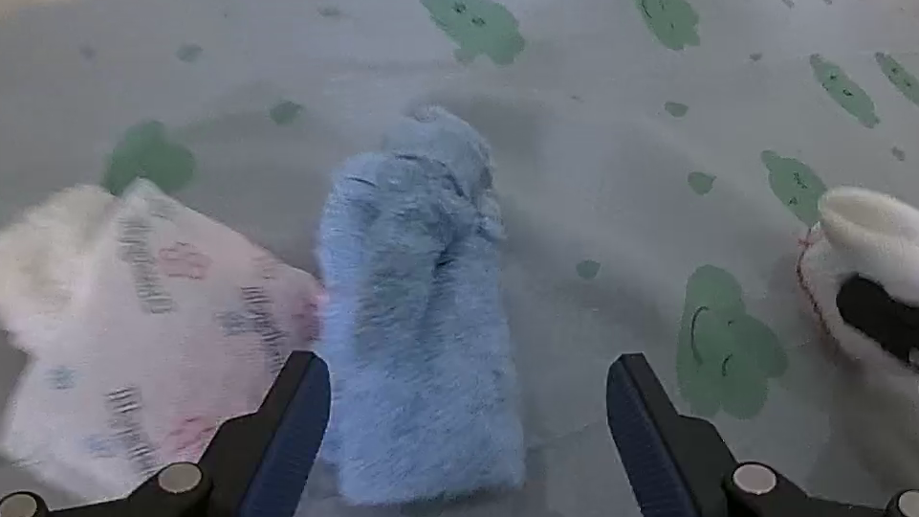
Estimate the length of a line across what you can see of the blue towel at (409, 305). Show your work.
True size ≈ 5.1 cm
Endpoints: (325, 314), (499, 296)
Size in pixels = √((499 - 325)² + (314 - 296)²) = 175 px
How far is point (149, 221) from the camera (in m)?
0.160
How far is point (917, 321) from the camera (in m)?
0.135
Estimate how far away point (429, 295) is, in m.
0.159
